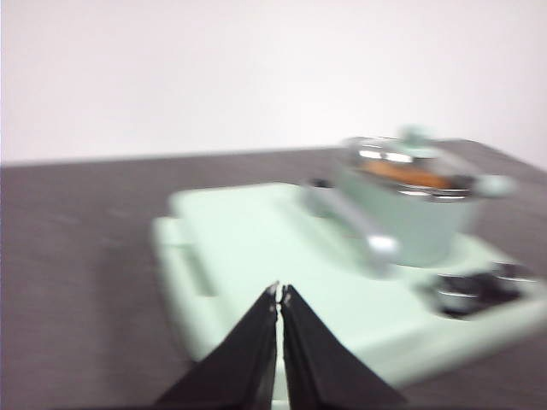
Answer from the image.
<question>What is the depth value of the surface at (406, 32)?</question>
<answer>33.9 in.</answer>
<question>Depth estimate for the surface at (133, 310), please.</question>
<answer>15.4 in.</answer>
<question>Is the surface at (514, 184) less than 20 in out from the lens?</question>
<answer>Nope.</answer>
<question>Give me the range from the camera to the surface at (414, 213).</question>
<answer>15.3 in.</answer>
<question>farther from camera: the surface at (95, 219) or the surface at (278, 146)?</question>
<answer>The surface at (278, 146).</answer>
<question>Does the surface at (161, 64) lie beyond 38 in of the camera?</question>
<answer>Nope.</answer>
